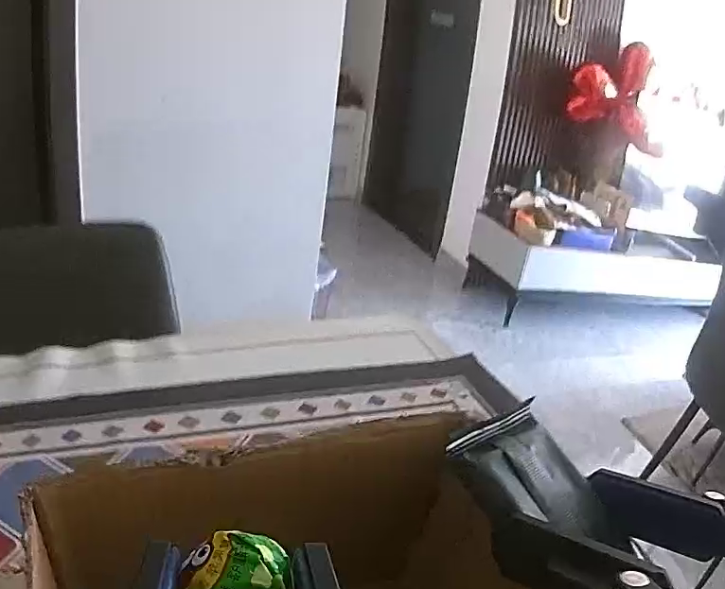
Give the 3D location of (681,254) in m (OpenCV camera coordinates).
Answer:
(1.781, -0.300, 2.888)

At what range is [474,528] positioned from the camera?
1.010 ft

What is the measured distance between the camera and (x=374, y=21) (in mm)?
3334

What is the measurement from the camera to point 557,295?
2.54 meters

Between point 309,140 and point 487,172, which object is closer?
point 309,140

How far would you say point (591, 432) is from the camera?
1.91m

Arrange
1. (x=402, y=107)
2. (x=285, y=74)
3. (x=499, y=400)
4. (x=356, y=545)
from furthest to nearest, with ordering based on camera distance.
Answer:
(x=402, y=107), (x=285, y=74), (x=499, y=400), (x=356, y=545)

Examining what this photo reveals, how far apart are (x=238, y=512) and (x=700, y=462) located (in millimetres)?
2089

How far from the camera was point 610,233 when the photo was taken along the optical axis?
2.51m

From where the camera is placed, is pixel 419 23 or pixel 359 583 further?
pixel 419 23

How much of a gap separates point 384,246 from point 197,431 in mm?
2693

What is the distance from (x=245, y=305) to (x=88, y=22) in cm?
82.7

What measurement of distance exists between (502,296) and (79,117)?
2.11m

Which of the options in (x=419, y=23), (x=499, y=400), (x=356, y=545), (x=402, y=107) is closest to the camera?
(x=356, y=545)

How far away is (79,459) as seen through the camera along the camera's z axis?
0.42 m

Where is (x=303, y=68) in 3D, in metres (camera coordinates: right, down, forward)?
(-0.115, -0.538, 1.303)

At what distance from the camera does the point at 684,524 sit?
15.0 centimetres

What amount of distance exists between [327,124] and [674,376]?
1.99 m

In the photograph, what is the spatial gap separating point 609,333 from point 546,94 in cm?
114.2

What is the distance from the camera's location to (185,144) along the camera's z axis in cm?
126.3

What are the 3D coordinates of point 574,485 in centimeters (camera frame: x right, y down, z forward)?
(7.0, 5.6, 16.9)

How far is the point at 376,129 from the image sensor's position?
355.9 centimetres

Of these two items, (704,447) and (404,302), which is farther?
(404,302)
